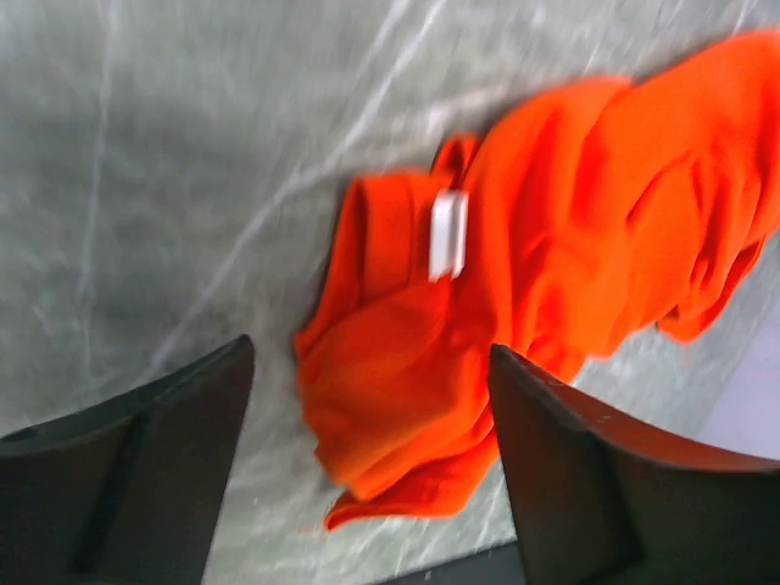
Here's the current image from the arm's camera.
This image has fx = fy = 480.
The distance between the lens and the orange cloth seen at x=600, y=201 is 19.4 cm.
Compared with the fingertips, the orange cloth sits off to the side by 9.1 cm to the right.
